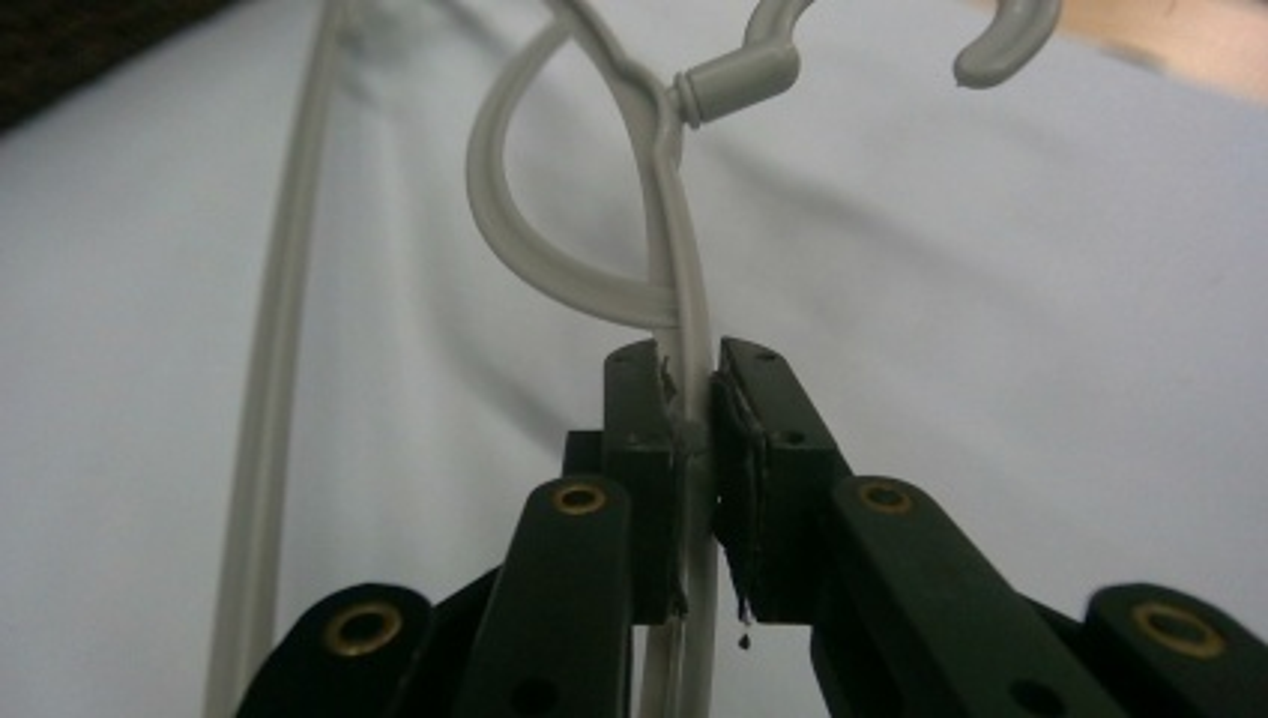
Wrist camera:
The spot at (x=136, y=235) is 0 cm above the table.
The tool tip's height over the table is 6 cm.
